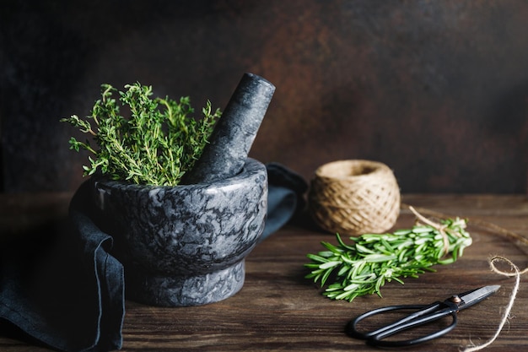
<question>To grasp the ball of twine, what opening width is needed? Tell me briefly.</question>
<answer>Approximately 8.5 cm.</answer>
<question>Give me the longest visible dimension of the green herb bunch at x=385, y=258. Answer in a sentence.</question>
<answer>It measures roughly 14.5 cm.</answer>
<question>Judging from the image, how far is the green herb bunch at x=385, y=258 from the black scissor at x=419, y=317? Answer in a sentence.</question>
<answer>I'd say 9.2 cm.</answer>
